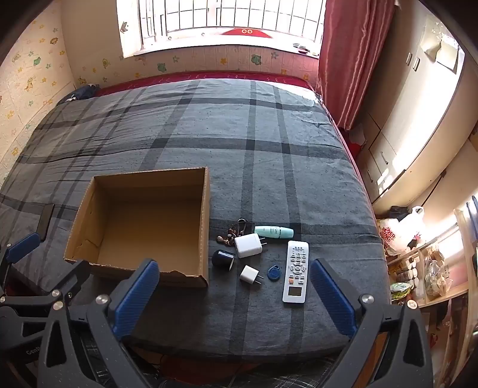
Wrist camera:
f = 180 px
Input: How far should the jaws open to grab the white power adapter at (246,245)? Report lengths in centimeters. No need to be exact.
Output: 5cm
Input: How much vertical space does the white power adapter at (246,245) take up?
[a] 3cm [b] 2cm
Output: b
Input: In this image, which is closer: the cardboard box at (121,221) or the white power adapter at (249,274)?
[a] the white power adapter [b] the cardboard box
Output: a
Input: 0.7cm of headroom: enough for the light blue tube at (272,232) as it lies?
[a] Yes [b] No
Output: b
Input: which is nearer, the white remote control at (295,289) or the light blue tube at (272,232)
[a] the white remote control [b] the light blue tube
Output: a
